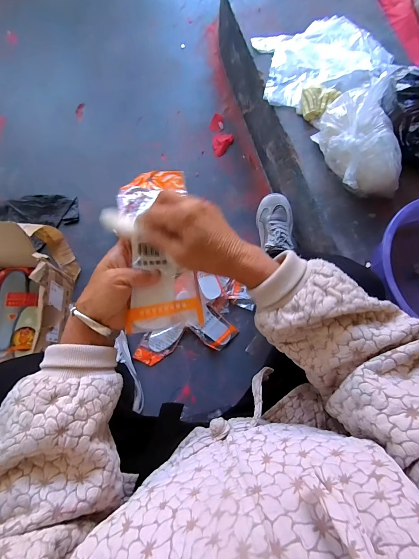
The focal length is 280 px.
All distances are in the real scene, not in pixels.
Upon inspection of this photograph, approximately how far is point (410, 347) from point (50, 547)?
32.4 cm

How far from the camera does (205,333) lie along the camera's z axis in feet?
2.404

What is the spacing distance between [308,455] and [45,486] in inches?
8.42

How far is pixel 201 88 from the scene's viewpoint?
0.902 meters

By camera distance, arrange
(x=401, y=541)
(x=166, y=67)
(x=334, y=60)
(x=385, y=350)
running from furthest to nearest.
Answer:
(x=166, y=67), (x=334, y=60), (x=385, y=350), (x=401, y=541)

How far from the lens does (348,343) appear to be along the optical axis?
0.873 ft

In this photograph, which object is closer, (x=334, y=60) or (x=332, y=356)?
(x=332, y=356)

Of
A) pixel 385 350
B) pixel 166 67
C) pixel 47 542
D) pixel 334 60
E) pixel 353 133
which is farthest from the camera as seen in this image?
pixel 166 67

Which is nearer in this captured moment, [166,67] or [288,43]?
[288,43]

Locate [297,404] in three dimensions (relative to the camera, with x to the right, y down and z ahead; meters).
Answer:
(0.104, 0.148, 0.333)

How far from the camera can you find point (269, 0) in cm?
78.7

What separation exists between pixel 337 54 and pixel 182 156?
477mm

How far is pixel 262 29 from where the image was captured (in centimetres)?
76.4

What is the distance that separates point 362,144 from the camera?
574mm

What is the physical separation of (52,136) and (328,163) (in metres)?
0.788

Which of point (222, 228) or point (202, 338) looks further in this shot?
point (202, 338)

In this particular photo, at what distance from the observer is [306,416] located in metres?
0.327

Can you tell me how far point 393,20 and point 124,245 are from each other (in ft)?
3.363

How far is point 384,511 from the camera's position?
0.158 m

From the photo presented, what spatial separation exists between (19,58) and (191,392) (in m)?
1.172

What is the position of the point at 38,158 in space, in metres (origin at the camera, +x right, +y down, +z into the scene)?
(-0.501, -0.355, 0.824)

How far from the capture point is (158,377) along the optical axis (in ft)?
2.350

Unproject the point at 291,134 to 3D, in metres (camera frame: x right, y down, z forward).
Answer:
(0.200, -0.354, 0.689)
